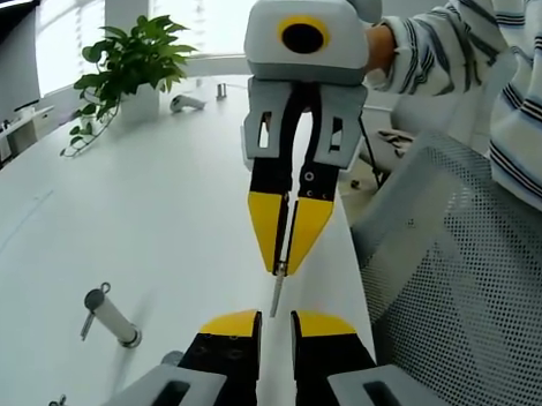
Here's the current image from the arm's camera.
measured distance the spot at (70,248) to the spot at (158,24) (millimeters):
660
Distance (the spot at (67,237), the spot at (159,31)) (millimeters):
640
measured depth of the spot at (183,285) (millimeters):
225
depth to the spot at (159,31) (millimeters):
551
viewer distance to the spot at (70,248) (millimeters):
248
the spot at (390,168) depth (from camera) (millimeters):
1105
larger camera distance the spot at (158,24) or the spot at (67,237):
spot at (158,24)
